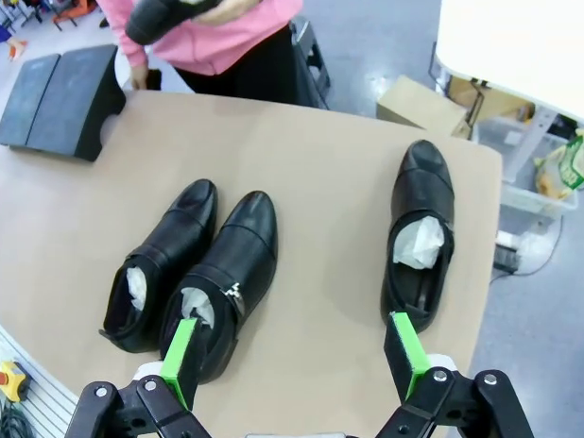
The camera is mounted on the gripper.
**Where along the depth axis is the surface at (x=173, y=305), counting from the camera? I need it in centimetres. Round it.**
About 38 cm.

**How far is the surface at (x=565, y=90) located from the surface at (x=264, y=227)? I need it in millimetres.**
Estimated: 663 mm.

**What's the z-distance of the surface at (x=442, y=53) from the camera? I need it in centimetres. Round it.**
That's 58 cm.

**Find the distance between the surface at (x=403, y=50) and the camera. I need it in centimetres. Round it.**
The surface at (x=403, y=50) sits about 177 cm away.

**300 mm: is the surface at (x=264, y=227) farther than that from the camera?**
Yes

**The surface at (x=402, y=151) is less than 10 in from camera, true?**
No

